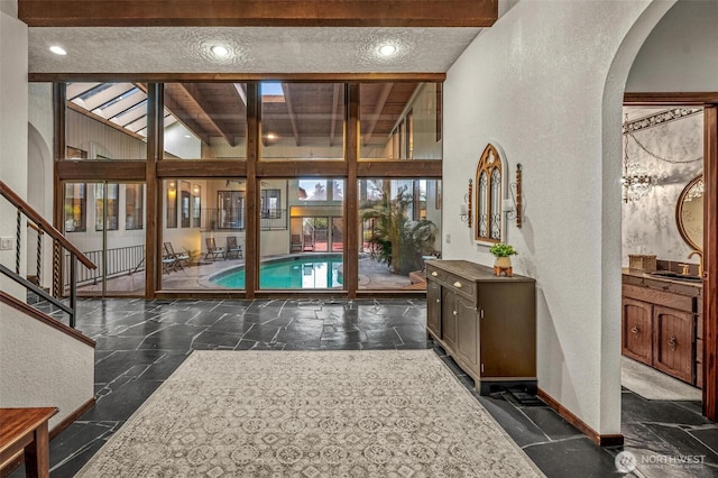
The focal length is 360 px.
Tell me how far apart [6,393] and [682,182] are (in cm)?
621

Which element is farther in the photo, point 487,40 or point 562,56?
point 487,40

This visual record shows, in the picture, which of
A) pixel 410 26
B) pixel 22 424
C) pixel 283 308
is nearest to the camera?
pixel 22 424

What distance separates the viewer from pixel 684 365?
3281 mm

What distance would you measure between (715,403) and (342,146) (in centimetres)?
598

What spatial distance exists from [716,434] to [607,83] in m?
2.53

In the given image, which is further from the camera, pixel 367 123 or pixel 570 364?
pixel 367 123

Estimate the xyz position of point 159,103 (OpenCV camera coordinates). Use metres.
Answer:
(-3.72, -2.53, 6.72)

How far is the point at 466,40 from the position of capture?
4.41 meters

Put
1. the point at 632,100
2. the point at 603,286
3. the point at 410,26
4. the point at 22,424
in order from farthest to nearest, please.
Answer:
1. the point at 410,26
2. the point at 632,100
3. the point at 603,286
4. the point at 22,424

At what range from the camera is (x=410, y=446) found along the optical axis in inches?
92.3

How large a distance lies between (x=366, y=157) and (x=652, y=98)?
4.63 m

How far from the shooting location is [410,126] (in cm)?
691

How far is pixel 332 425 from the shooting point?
2.58m

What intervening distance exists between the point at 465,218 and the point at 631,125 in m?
2.34

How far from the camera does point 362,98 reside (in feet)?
22.5

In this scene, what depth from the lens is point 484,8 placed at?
12.8 ft

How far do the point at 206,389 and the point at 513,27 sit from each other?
4.43m

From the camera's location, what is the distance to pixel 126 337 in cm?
457

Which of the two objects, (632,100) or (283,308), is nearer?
(632,100)

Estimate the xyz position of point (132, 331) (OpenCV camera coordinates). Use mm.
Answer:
(-3023, 1238, 4805)

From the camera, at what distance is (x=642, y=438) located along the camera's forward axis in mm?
2453

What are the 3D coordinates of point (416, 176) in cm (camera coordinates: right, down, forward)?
(110, -118, 684)
